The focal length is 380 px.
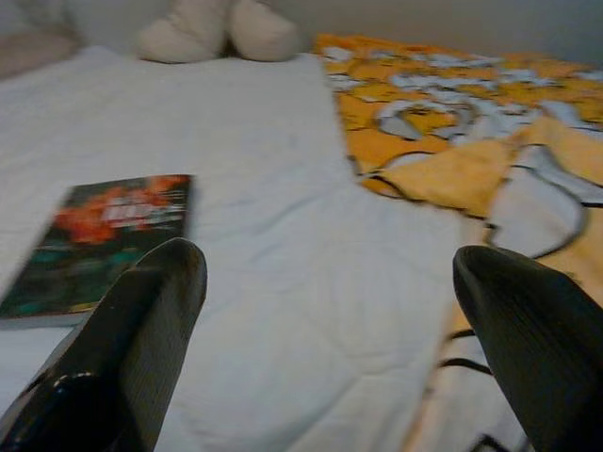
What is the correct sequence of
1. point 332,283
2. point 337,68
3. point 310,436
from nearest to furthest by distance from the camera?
point 310,436 < point 332,283 < point 337,68

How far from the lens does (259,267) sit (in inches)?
13.80

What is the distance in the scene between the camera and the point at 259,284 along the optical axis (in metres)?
0.334

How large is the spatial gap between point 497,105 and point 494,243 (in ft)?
1.629

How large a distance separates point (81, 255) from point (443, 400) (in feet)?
1.039

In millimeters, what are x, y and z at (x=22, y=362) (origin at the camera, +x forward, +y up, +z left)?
(272, -97, 193)

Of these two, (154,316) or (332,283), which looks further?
(332,283)

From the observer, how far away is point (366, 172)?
1.634 feet

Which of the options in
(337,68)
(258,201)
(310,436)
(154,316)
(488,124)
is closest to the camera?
(154,316)

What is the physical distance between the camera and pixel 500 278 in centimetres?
8.0

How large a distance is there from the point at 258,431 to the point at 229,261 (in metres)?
0.150

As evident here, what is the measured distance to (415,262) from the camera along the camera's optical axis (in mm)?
357

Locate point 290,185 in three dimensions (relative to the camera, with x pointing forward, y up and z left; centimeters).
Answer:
(47.7, 4.8, 0.9)

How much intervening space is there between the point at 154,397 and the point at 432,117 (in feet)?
2.227

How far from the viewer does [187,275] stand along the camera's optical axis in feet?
0.289

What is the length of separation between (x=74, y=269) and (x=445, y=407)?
0.310m

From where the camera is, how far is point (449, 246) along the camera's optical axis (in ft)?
1.225

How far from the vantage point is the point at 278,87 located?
2.815 ft

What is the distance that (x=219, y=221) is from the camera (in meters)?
0.409

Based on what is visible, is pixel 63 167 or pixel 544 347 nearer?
pixel 544 347

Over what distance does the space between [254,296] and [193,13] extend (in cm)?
100.5

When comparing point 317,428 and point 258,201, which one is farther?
point 258,201

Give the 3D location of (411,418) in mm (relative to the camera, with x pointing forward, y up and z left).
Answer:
(262, -133, -78)
